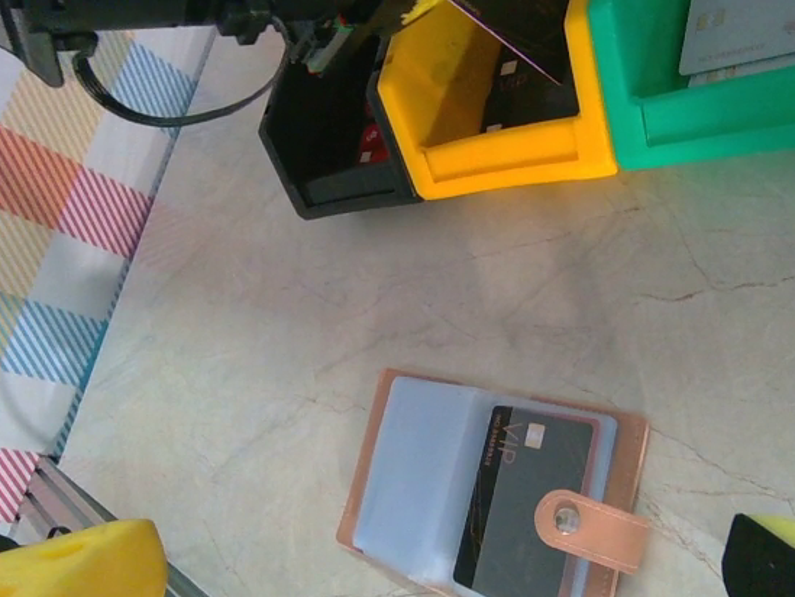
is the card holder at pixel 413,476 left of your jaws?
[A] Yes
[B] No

A

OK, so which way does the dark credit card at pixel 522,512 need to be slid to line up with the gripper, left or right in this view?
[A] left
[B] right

A

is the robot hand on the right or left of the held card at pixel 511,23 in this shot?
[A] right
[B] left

B

